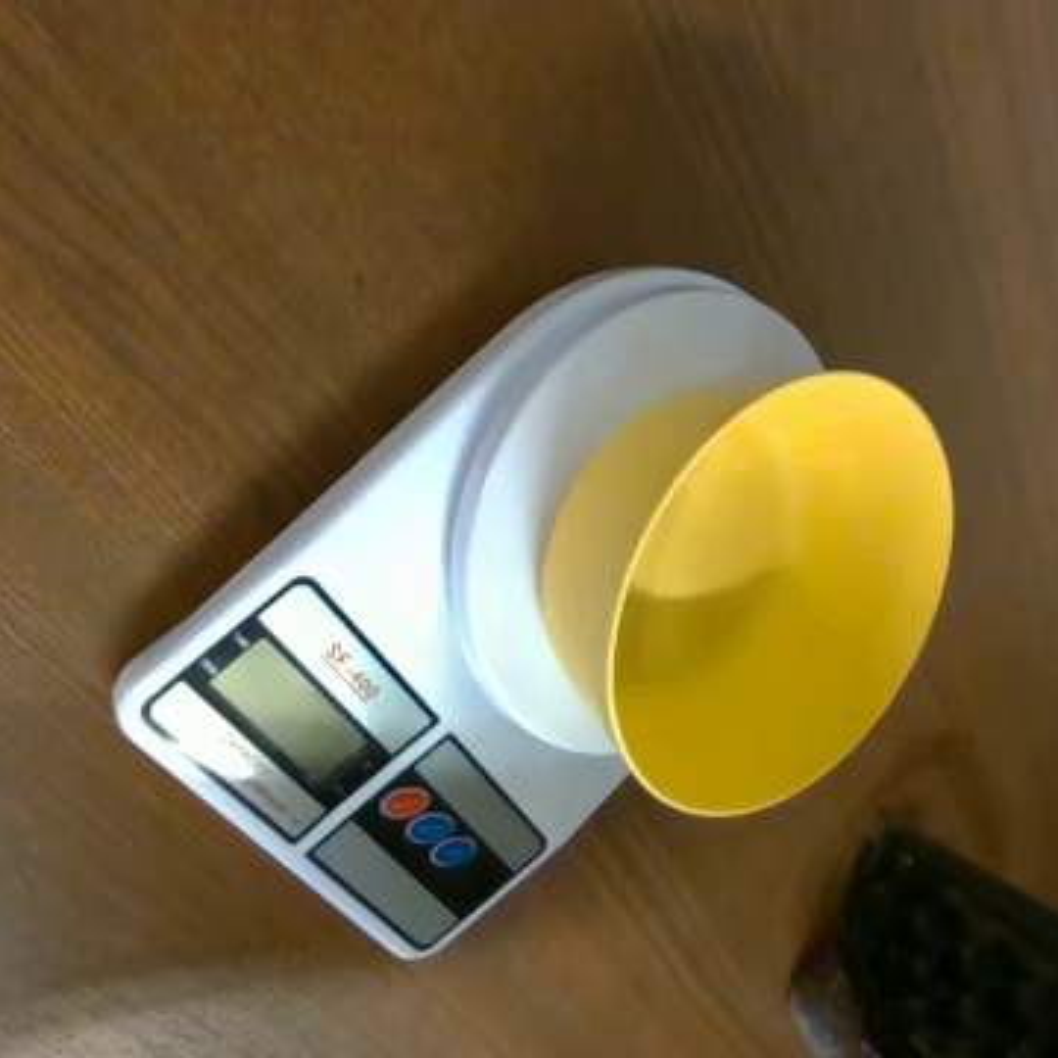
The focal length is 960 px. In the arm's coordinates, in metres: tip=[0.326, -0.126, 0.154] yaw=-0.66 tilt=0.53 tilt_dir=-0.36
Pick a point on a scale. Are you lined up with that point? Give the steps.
Scale: pixel (351, 703)
Spot straight below the gripper: (78, 487)
Error right in the picture ≈ 0.064 m
Error up in the picture ≈ -0.065 m
Picture right, in the arm's axes = (cos(yaw), sin(yaw)) = (cos(-0.66), sin(-0.66)) = (0.790, -0.613)
Picture up, in the arm's axes = (-sin(yaw), cos(yaw)) = (0.613, 0.790)
Move = error right × picture right + error up × picture up = 0.064 × (0.790, -0.613) + (-0.065) × (0.613, 0.790) = (0.011, -0.091) m
New position = tip + move = (0.326, -0.126) + (0.011, -0.091) = (0.337, -0.217) m
Length of the move = √(0.011² + (-0.091)²) = 0.092 m
Lined up (within 0.02 m)? 0.092 ≥ 0.02, so no
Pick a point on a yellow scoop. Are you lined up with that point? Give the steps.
Yellow scoop: pixel (750, 533)
Spot straight below the gripper: (78, 487)
Error right in the picture ≈ 0.187 m
Error up in the picture ≈ -0.026 m
Picture right, in the arm's axes = (cos(yaw), sin(yaw)) = (cos(-0.66), sin(-0.66)) = (0.790, -0.613)
Picture up, in the arm's axes = (-sin(yaw), cos(yaw)) = (0.613, 0.790)
Move = error right × picture right + error up × picture up = 0.187 × (0.790, -0.613) + (-0.026) × (0.613, 0.790) = (0.132, -0.135) m
New position = tip + move = (0.326, -0.126) + (0.132, -0.135) = (0.458, -0.261) m
Length of the move = √(0.132² + (-0.135)²) = 0.189 m
Lined up (within 0.02 m)? 0.189 ≥ 0.02, so no
